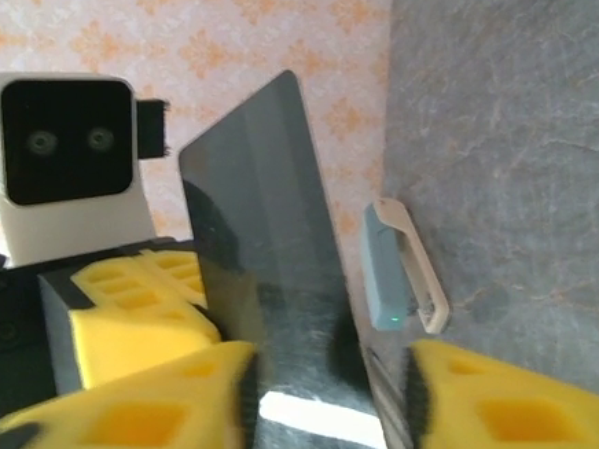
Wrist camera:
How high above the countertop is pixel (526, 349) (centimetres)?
~0.0 centimetres
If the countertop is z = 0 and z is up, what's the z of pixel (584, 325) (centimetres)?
~0.0 centimetres
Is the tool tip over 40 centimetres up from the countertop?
no
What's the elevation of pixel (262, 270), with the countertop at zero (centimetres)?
~21.8 centimetres
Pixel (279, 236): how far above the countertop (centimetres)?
~21.6 centimetres
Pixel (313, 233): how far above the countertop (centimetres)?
~21.2 centimetres
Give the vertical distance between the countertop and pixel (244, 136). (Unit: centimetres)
~22.2 centimetres
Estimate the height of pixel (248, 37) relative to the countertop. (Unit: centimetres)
~16.2 centimetres
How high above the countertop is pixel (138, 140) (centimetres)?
~24.9 centimetres
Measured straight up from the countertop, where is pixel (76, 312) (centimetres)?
~25.6 centimetres
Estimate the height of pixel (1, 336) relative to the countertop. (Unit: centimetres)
~28.4 centimetres
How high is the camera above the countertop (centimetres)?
~23.2 centimetres
